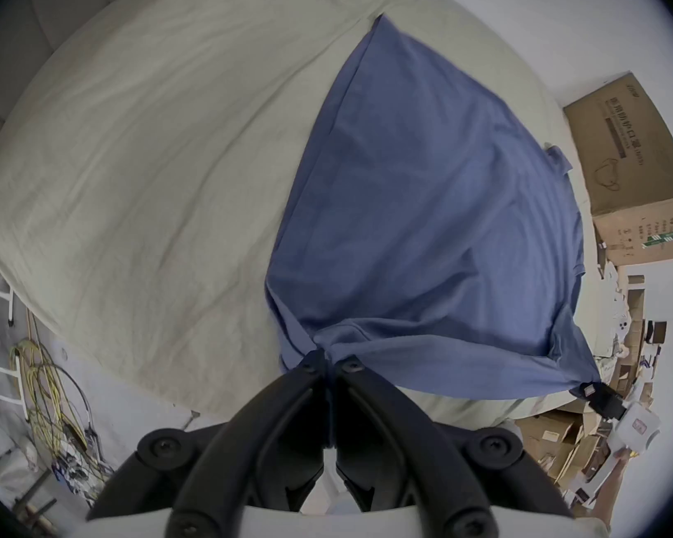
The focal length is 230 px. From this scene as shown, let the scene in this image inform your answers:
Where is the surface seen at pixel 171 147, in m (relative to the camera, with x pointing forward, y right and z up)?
(0.147, -0.139, 0.101)

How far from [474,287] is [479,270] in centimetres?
2.0

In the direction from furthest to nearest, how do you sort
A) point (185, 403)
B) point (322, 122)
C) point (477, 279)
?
1. point (477, 279)
2. point (322, 122)
3. point (185, 403)

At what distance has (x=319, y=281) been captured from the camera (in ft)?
0.588

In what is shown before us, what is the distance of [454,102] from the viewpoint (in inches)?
9.36

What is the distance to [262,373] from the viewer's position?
16.4cm

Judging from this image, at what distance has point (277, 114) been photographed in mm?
175

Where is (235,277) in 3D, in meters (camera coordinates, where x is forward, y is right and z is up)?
(0.161, -0.073, -0.007)

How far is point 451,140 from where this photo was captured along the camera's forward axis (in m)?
0.225

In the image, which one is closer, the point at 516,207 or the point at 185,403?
the point at 185,403

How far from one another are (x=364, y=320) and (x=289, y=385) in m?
0.113

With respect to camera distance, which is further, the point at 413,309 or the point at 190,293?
the point at 413,309

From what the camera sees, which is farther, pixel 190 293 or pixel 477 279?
pixel 477 279

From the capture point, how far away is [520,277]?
0.830ft

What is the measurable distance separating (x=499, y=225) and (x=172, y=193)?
1.124 feet

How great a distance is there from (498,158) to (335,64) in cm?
24.2

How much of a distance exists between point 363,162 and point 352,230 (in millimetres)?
66

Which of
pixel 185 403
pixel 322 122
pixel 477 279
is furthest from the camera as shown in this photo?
pixel 477 279

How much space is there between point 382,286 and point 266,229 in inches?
4.12

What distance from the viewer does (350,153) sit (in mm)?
193

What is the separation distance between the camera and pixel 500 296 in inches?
9.45

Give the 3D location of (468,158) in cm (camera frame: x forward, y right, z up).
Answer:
(23.2, 16.0, 12.9)

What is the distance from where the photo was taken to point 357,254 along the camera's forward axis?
0.189 m
